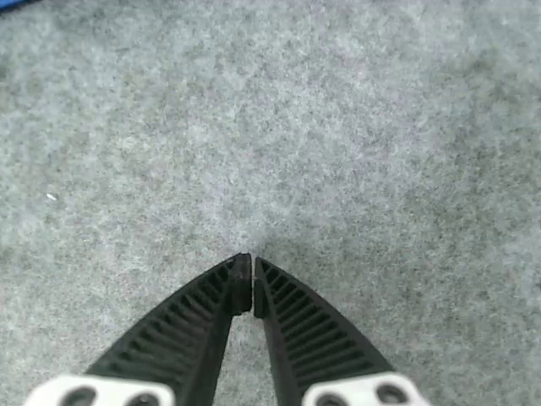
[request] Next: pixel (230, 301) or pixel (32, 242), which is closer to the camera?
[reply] Pixel (230, 301).
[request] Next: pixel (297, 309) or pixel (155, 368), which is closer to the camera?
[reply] Pixel (155, 368).
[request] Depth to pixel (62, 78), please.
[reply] 14.2 centimeters.
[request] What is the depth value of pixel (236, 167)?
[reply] 13.8 centimeters.
